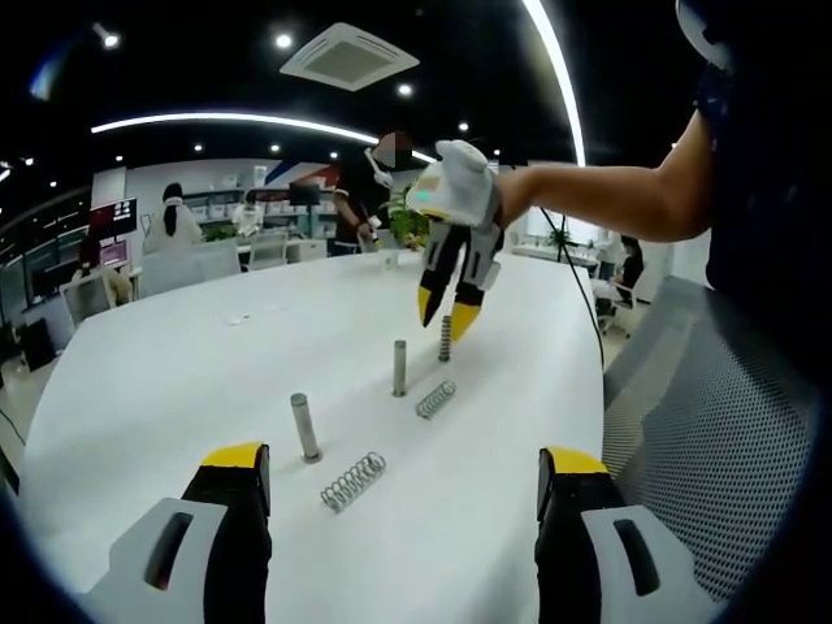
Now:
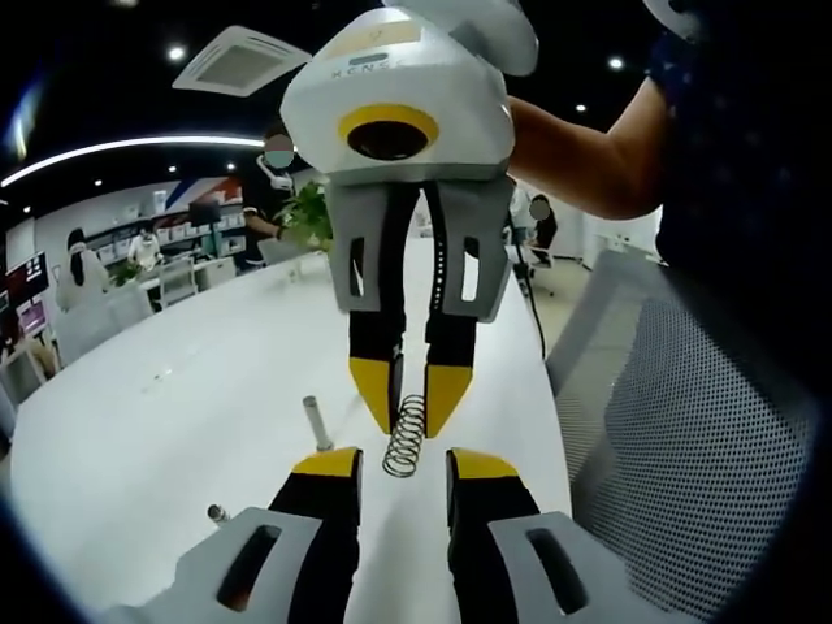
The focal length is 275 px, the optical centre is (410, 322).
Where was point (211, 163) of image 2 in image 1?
[314, 148]
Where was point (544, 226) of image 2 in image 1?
[629, 265]
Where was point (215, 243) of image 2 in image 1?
[310, 225]
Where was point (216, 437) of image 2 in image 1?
[298, 372]
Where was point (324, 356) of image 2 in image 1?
[410, 332]
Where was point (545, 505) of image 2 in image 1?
hidden
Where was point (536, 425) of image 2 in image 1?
[582, 421]
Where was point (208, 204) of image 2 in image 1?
[309, 187]
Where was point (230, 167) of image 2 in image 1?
[333, 155]
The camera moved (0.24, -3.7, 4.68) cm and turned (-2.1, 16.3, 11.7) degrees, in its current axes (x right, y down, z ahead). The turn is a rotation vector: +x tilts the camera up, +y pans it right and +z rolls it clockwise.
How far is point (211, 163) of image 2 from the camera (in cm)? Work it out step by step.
Same point in image 1: (314, 148)
Lens distortion: too large to triangulate
Depth ≈ 314.6 cm
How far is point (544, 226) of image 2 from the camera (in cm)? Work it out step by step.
Same point in image 1: (629, 265)
Lens distortion: too large to triangulate
Depth ≈ 339.5 cm
